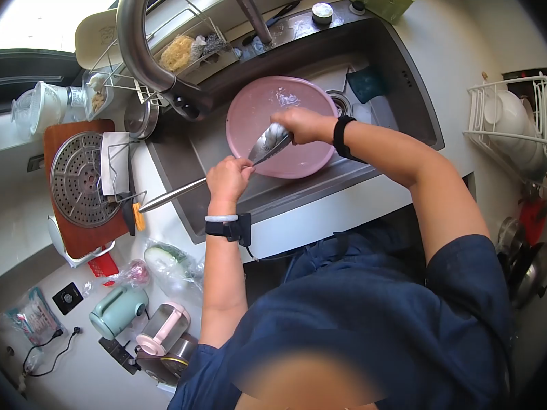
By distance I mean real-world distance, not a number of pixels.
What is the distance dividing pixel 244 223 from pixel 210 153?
1.258ft

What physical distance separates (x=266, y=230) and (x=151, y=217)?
37.4 centimetres

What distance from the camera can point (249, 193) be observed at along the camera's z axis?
675mm

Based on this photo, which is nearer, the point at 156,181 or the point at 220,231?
the point at 220,231

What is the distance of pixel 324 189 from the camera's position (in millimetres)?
490

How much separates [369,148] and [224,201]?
27.2 cm

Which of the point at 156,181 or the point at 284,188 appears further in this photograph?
the point at 284,188

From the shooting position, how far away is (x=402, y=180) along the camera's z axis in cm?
26.4

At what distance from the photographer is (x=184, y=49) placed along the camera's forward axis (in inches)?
12.08

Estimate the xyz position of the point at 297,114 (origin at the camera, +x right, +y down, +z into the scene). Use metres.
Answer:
(0.048, -0.178, 0.388)

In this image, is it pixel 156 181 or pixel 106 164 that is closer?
pixel 106 164

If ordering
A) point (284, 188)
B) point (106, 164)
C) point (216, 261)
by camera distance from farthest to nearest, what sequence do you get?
point (284, 188) > point (106, 164) > point (216, 261)

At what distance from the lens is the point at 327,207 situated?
1.580ft

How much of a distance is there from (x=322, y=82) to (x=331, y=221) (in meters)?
0.448

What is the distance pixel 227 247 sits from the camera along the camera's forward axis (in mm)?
378

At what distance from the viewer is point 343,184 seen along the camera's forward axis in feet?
1.571

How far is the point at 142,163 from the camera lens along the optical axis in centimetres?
53.0

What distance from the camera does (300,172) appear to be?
0.578 meters

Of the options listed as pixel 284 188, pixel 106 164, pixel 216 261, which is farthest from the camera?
pixel 284 188

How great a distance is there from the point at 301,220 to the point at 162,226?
1.389 feet

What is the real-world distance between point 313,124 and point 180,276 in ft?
1.602

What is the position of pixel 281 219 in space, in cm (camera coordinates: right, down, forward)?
(2.0, 3.5, 50.6)

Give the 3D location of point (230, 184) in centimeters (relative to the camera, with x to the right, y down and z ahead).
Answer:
(-8.2, -4.0, 39.6)
